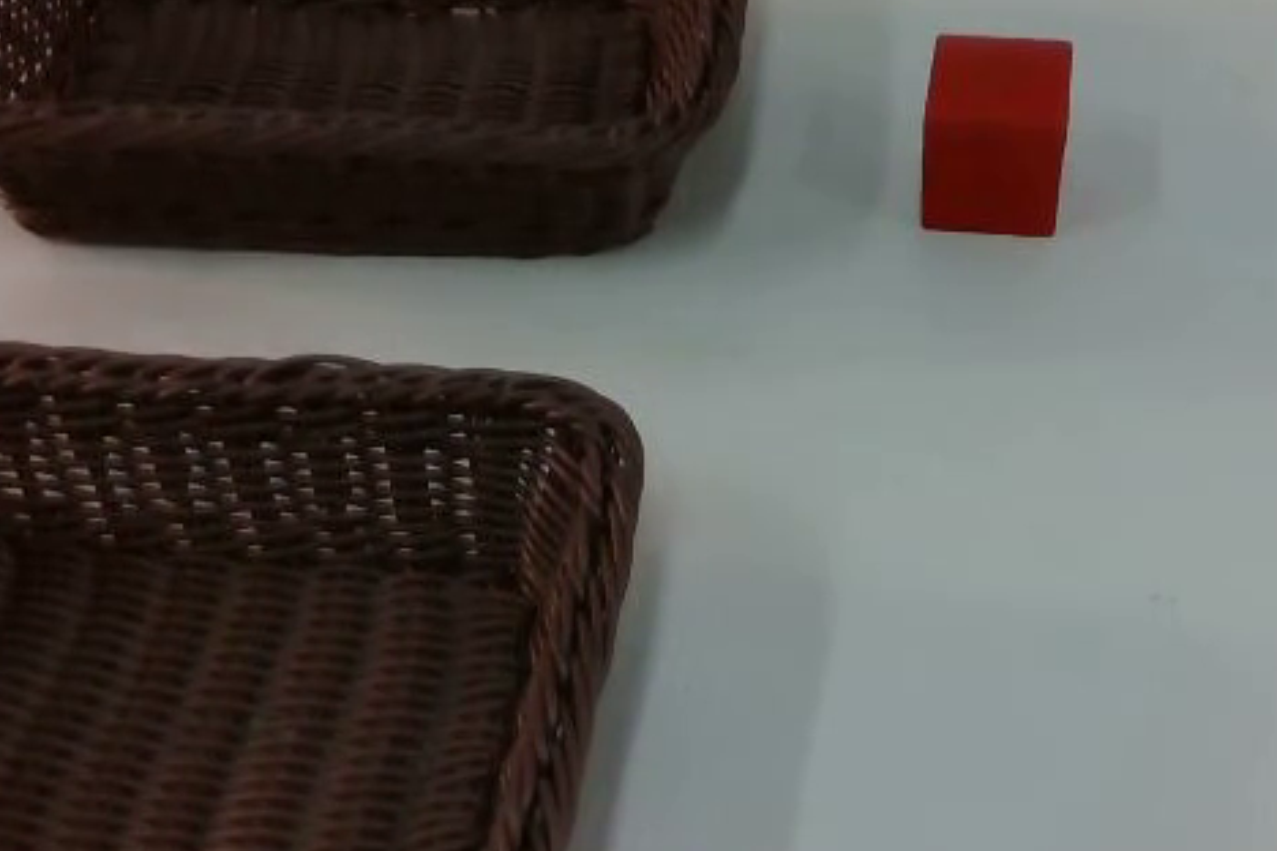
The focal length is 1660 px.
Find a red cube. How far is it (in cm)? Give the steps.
Pixel: (997, 88)
Opposite edges: (989, 234), (1001, 40)
Size in the image = sqrt((1001 - 989)^2 + (234 - 40)^2) = 194 px
Actual size ≈ 6.7 cm
Depth = focal length * actual size / size in the image = 1660 * 6.7 / 194 = 57.3 cm
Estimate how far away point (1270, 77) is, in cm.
65.5
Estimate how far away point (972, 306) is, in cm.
57.5
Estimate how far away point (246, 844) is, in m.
0.433
